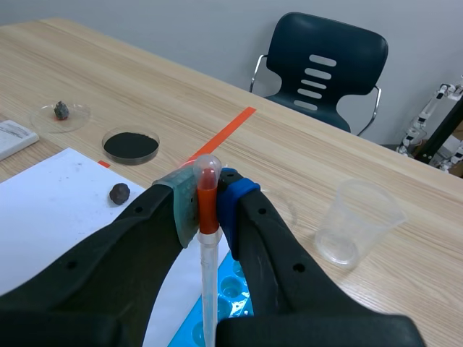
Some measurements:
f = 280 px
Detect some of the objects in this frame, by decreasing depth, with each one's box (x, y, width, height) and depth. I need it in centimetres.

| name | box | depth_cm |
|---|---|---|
| dark green chair | [250, 12, 138, 123] | 111.7 |
| red tape strip | [187, 107, 69, 56] | 51.0 |
| dark rock | [54, 101, 15, 19] | 47.5 |
| petri dish | [30, 100, 60, 33] | 47.2 |
| black powder | [103, 132, 55, 27] | 45.7 |
| petri dish | [102, 126, 58, 39] | 45.7 |
| petri dish | [261, 188, 37, 43] | 42.9 |
| dark rock | [109, 183, 21, 22] | 36.9 |
| clear plastic cup | [315, 179, 92, 89] | 35.5 |
| white paper sheet | [0, 149, 201, 198] | 35.1 |
| blue plastic tray | [169, 252, 84, 95] | 24.0 |

